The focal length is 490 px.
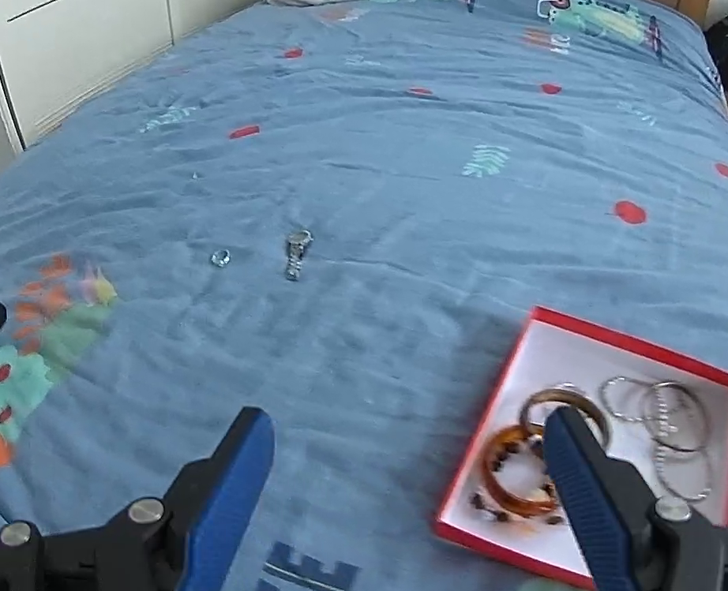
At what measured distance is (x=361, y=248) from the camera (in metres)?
0.493

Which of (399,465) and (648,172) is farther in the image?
(648,172)

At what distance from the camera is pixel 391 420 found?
0.357 meters

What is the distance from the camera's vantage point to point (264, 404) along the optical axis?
14.80 inches

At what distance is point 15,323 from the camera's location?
1.475ft

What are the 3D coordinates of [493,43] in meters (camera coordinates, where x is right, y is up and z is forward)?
(0.290, 0.589, 0.990)

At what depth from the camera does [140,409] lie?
1.244ft

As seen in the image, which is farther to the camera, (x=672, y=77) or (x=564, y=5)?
(x=564, y=5)

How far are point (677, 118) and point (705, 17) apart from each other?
3.212 ft

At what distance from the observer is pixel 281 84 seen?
0.813 metres

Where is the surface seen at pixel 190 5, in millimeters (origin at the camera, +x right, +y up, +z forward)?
(-668, 1062, 1481)

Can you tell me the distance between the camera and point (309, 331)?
1.388 feet

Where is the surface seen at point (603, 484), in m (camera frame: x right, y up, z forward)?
(0.044, -0.036, 0.078)

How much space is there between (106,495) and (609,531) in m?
0.371

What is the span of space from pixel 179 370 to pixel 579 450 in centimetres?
37.9

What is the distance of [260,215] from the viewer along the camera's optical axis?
53.8 centimetres

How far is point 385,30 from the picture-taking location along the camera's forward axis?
1.057 metres

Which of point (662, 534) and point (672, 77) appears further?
point (672, 77)

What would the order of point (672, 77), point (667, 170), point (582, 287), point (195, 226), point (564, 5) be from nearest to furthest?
point (582, 287)
point (195, 226)
point (667, 170)
point (672, 77)
point (564, 5)

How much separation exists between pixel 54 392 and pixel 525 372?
1.419 ft

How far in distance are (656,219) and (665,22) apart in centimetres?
104.1

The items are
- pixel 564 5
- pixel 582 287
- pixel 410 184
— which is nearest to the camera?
pixel 582 287

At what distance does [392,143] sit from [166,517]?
2.046ft
